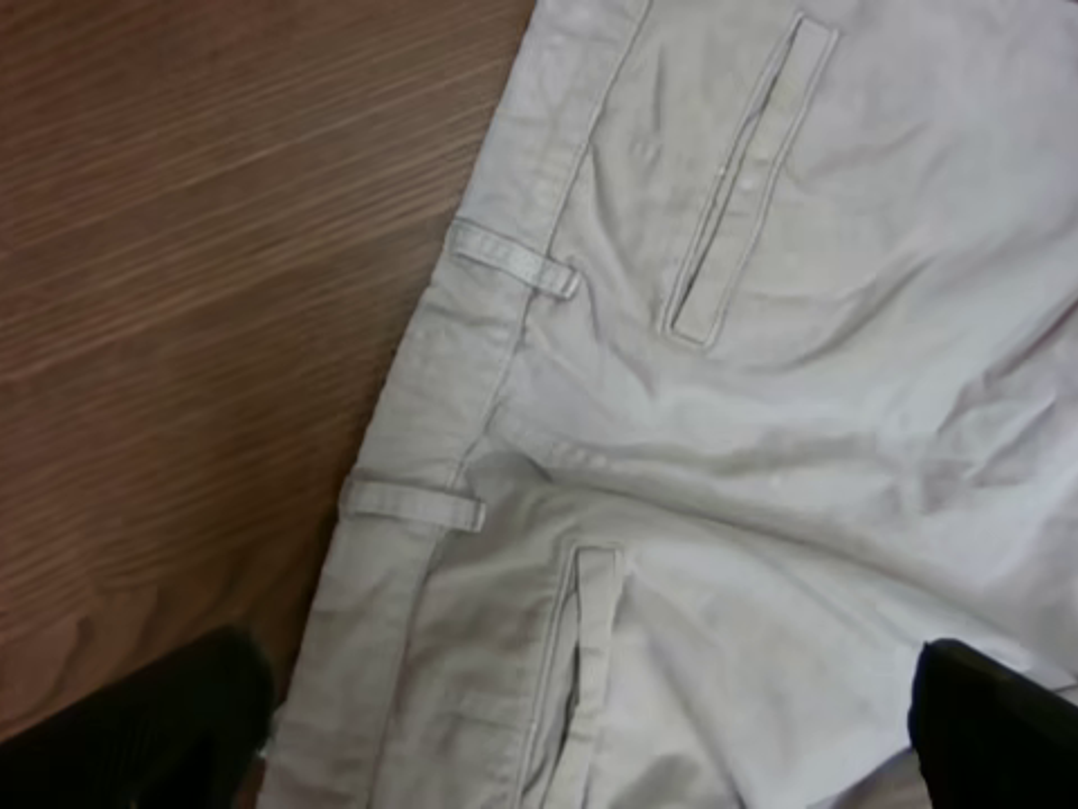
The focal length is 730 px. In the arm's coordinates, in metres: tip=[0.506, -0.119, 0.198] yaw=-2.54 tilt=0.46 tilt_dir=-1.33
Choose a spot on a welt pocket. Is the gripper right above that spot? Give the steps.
Welt pocket: pixel (731, 221)
Where the gripper would land: (499, 475)
Error right in the picture ≈ 0.096 m
Error up in the picture ≈ 0.108 m
Picture right, in the arm's axes = (cos(yaw), sin(yaw)) = (cos(-2.54), sin(-2.54)) = (-0.824, -0.566)
Picture up, in the arm's axes = (-sin(yaw), cos(yaw)) = (0.566, -0.824)
Move = error right × picture right + error up × picture up = 0.096 × (-0.824, -0.566) + 0.108 × (0.566, -0.824) = (-0.018, -0.143) m
Target = tip + move = (0.506, -0.119) + (-0.018, -0.143) = (0.488, -0.262) m
Length of the move = √((-0.018)² + (-0.143)²) = 0.144 m
Lined up (within 0.02 m)? 0.144 ≥ 0.02, so no
